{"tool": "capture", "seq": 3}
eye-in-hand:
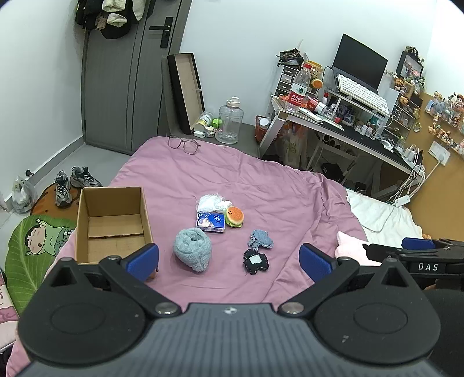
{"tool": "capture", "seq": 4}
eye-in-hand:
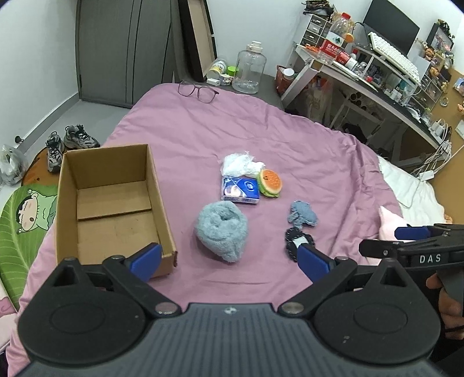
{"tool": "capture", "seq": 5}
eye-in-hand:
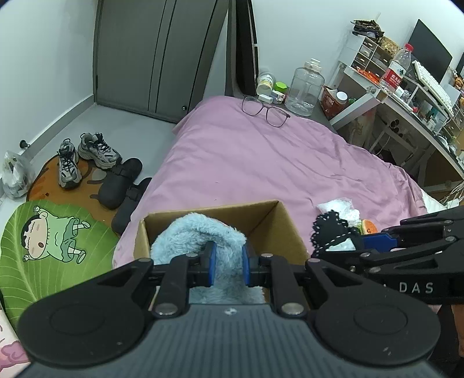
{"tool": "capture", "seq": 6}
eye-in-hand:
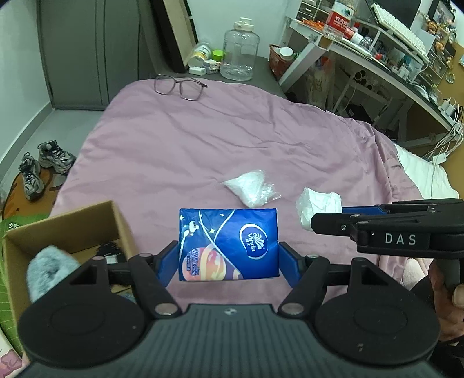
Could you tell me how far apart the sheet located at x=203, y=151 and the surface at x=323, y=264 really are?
34.0 centimeters
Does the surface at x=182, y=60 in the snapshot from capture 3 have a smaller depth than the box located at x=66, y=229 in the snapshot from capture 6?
no
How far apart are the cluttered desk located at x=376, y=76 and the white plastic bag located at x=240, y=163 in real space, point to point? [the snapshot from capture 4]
102.5 centimeters
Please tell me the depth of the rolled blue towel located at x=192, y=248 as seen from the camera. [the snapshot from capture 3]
44.1 centimeters
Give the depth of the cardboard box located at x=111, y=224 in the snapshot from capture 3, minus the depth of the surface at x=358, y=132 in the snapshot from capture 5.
-45.2 centimeters
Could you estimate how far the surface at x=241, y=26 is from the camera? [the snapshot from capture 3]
97.4 centimeters
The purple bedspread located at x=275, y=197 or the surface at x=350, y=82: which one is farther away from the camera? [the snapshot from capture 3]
the surface at x=350, y=82
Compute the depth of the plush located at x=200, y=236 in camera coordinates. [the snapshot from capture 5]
14.7 centimeters
